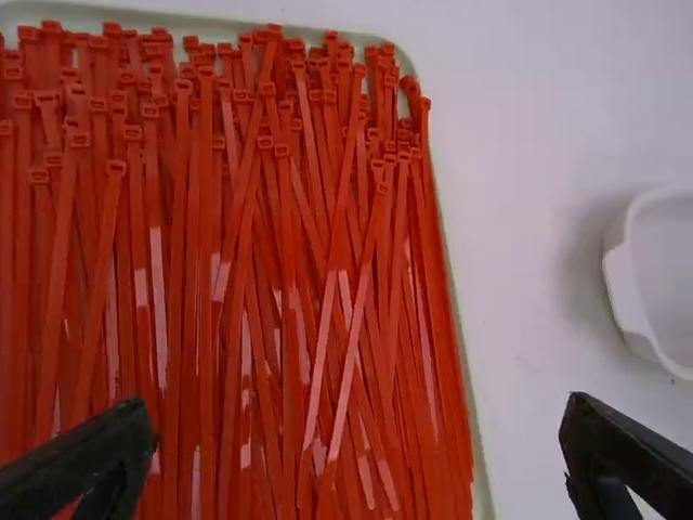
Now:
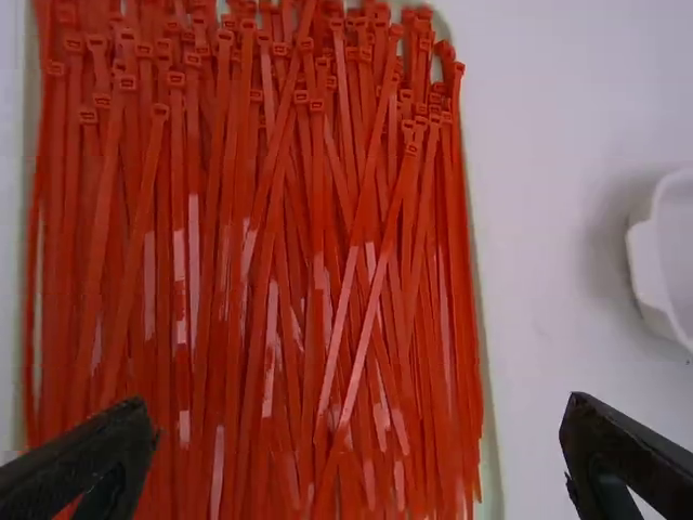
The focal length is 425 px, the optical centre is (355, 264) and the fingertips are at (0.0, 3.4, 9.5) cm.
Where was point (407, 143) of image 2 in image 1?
[378, 182]
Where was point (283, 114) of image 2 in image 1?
[247, 160]
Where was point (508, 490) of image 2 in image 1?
out of view
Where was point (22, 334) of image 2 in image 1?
out of view
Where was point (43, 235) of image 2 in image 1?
out of view
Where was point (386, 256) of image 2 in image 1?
[362, 300]
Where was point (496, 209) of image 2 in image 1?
[471, 243]
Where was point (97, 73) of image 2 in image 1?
[48, 130]
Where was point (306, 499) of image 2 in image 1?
out of view
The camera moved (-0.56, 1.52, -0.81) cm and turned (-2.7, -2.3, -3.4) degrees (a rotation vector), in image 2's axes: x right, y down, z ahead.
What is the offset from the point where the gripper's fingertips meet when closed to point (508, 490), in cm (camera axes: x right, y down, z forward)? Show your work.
In image 1: out of view, so can't triangulate
Depth ~ 27.8 cm
Right of the camera ~ 10.1 cm
Down from the camera ~ 15.0 cm
Offset = (right, down, depth) - fingertips = (10.1, 15.0, 27.8) - (0.0, 3.4, 9.5) = (10.1, 11.6, 18.3) cm
Is that point where the fingertips would close? no
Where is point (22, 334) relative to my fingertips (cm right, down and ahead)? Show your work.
In image 1: out of view, so can't triangulate
Depth ~ 20.8 cm
Right of the camera ~ -16.6 cm
Down from the camera ~ 3.5 cm
Offset = (right, down, depth) - fingertips = (-16.6, 3.5, 20.8) - (0.0, 3.4, 9.5) = (-16.6, 0.1, 11.3) cm
Is that point where the fingertips would close? no
